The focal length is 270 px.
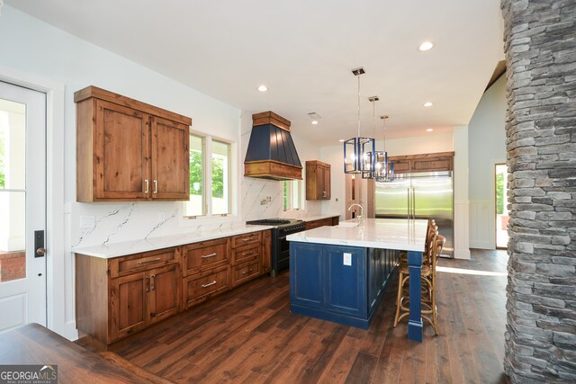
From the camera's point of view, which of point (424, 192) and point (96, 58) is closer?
point (96, 58)

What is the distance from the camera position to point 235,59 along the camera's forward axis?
10.4 ft

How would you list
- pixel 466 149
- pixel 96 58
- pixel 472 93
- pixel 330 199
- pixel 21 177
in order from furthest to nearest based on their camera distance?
1. pixel 330 199
2. pixel 466 149
3. pixel 472 93
4. pixel 96 58
5. pixel 21 177

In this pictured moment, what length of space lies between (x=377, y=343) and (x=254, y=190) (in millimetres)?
3417

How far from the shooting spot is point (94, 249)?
262cm

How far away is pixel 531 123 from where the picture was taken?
192 cm

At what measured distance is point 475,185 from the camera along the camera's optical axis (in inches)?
281

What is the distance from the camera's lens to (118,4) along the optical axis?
228 centimetres

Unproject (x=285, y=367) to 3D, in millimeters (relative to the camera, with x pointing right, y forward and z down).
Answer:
(-18, 2217, 1417)

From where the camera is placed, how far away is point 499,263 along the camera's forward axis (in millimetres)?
5621

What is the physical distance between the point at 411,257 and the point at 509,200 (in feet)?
3.12

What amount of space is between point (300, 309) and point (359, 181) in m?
5.53

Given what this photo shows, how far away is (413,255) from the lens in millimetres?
2680

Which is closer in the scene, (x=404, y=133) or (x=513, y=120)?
(x=513, y=120)

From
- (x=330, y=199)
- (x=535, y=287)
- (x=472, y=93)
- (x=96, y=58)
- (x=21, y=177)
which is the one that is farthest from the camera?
(x=330, y=199)

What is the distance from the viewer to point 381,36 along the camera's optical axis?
2711 mm

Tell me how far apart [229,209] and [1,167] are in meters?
2.95

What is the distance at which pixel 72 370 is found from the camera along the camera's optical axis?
0.86 metres

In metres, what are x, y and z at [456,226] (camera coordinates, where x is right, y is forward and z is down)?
(3.78, 6.16, 0.77)

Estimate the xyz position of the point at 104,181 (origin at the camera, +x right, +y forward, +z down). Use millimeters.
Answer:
(-1750, 2623, -103)

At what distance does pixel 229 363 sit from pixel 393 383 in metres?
1.29

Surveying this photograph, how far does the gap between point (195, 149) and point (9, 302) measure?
265cm

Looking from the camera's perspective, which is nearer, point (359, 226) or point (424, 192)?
point (359, 226)
